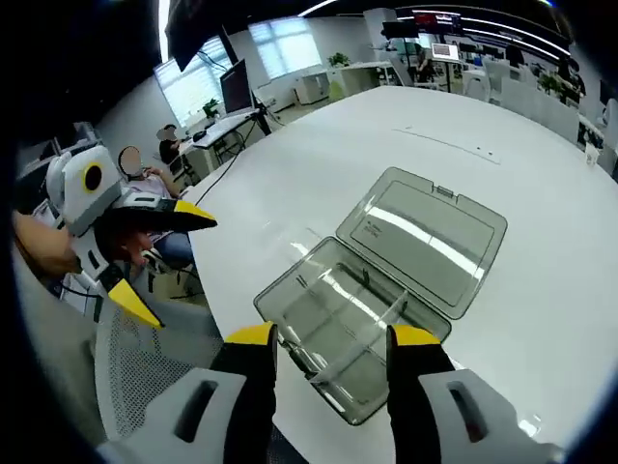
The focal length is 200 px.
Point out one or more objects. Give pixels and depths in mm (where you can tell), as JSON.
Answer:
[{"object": "clear lidded box", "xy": [359, 333]}, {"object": "desk", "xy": [290, 193], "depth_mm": 397}]

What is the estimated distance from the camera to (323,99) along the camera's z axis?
12.459ft

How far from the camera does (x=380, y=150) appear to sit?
0.42 meters

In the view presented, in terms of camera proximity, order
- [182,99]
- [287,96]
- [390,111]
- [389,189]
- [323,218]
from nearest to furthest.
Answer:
[389,189], [323,218], [390,111], [182,99], [287,96]

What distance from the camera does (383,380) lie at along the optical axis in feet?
0.51

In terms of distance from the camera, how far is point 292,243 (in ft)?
1.01

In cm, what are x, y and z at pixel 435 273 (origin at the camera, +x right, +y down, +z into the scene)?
(10.7, 3.6, 17.5)

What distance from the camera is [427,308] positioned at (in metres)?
0.15

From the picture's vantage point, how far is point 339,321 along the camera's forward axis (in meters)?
0.21

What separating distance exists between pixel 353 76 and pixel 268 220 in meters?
4.01

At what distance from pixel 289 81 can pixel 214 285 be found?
187.62 inches

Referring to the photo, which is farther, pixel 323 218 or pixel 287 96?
pixel 287 96

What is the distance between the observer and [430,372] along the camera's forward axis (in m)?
0.06

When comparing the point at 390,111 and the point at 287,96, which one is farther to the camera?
the point at 287,96

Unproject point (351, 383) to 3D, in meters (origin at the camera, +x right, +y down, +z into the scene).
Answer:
(0.026, 0.146, 0.162)

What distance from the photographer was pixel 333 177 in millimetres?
395

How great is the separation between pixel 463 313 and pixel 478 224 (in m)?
0.09

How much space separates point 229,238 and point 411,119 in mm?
600
